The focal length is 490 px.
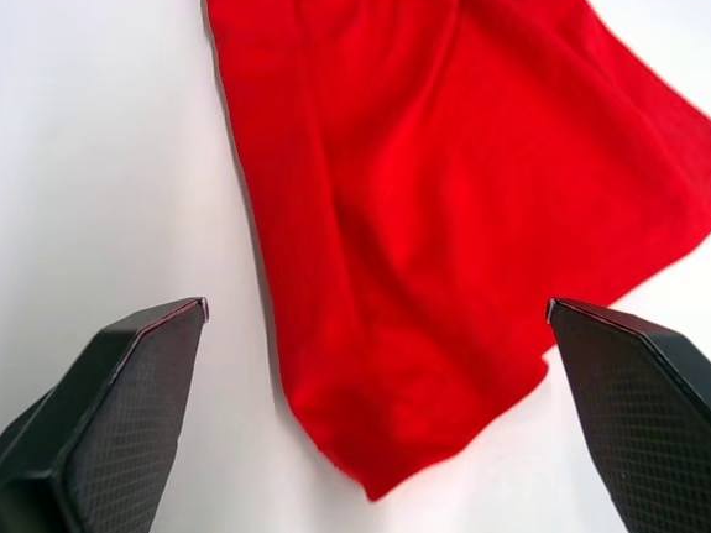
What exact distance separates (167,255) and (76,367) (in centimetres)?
10.2

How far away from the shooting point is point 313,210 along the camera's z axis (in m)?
0.179

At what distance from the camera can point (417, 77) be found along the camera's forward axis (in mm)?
234

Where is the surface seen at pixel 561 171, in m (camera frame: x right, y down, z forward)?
(0.099, -0.046, 0.231)

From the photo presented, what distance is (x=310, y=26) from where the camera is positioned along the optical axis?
0.233 m

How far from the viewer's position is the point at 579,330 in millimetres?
90

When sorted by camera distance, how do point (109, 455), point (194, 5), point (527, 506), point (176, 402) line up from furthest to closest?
point (194, 5) > point (527, 506) > point (176, 402) > point (109, 455)

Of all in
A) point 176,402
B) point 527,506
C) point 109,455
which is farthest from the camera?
point 527,506

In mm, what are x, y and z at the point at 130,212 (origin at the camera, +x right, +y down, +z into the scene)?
(-78, -19, 167)

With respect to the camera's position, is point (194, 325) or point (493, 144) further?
point (493, 144)

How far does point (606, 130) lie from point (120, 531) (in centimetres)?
26.6

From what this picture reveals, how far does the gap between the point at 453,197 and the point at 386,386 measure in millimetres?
89

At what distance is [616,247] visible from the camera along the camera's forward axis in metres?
0.216

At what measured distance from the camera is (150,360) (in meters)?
0.074

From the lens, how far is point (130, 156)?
177 mm

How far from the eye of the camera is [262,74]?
0.683 ft

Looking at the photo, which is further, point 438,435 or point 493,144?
point 493,144

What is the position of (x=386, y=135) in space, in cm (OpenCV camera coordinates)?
(1.3, -5.7, 21.0)

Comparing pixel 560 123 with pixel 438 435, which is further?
pixel 560 123

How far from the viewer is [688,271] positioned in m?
0.213

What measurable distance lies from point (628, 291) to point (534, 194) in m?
0.057

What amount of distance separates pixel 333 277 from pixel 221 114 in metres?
0.085
